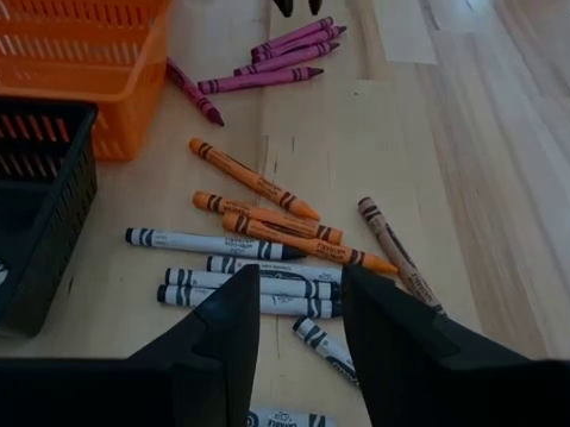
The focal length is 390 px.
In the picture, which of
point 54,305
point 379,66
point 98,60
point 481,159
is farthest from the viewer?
point 379,66

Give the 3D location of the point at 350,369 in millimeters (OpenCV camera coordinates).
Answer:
(28, 67, 167)

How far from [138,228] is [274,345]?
90 mm

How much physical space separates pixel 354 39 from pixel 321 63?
0.046 metres

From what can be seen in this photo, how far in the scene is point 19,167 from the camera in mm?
204

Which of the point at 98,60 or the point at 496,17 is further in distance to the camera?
the point at 496,17

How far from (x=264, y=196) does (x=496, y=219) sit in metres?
0.132

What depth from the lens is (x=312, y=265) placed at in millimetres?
197

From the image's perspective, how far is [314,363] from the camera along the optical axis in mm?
170

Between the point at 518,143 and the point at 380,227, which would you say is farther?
the point at 518,143

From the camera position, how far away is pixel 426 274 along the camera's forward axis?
7.91 inches

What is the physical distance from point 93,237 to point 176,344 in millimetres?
159

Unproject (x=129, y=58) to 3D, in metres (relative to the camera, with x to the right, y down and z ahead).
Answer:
(-0.113, -0.112, 0.272)

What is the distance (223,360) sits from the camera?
60 millimetres

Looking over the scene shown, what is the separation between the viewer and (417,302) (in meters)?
0.081

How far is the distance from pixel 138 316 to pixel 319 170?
5.12 inches

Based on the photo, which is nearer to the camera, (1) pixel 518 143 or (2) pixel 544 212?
(2) pixel 544 212

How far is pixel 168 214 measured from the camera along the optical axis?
8.23 inches

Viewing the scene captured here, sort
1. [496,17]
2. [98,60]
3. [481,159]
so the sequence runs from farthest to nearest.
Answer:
[496,17] > [98,60] > [481,159]

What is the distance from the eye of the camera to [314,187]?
22.8 centimetres

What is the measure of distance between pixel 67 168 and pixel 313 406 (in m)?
0.144

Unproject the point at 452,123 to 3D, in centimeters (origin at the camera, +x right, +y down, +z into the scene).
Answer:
(11.4, -6.2, 27.0)

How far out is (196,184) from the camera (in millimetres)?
223
